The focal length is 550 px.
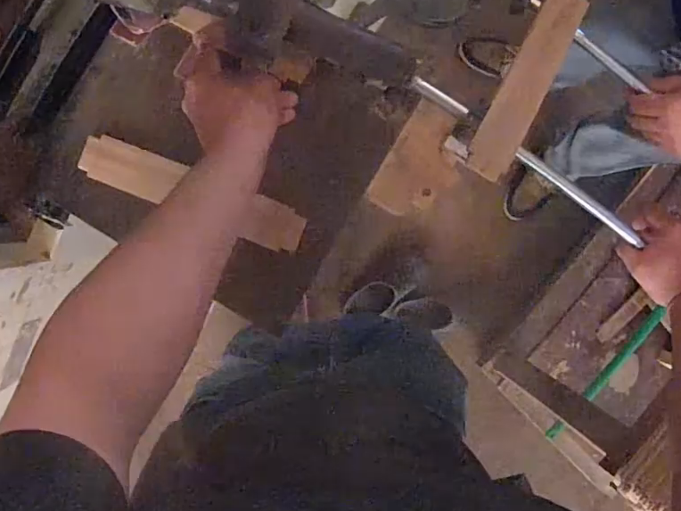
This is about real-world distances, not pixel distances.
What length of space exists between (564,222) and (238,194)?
1.157m

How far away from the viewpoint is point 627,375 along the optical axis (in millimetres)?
1307

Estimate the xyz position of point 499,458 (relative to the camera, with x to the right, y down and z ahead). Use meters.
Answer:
(0.457, 0.579, 1.446)

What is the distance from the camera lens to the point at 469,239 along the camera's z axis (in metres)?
1.405

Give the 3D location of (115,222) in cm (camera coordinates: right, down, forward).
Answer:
(-23.5, -3.7, 53.9)

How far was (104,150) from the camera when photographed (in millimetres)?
521

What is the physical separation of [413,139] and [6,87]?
64.1 cm

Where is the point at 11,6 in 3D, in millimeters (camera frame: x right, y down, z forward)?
(-529, -407, 699)

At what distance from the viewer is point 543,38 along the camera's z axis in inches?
20.53

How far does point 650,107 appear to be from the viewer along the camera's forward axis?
1.809 feet

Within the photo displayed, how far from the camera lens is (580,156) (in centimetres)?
122.9

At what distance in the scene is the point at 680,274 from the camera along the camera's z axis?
513 millimetres

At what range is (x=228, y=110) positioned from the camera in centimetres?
45.9

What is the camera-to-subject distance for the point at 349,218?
4.548 ft
